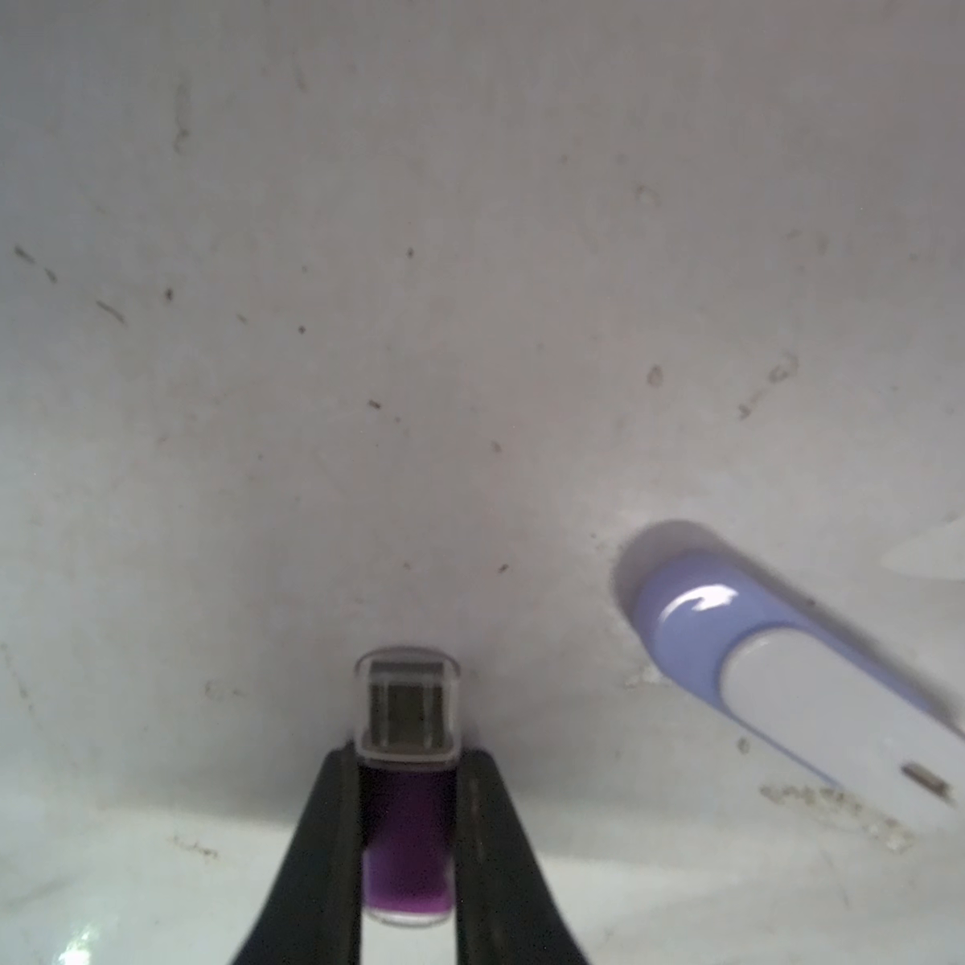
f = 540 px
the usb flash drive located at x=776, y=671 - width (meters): 0.017
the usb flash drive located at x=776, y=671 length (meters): 0.058
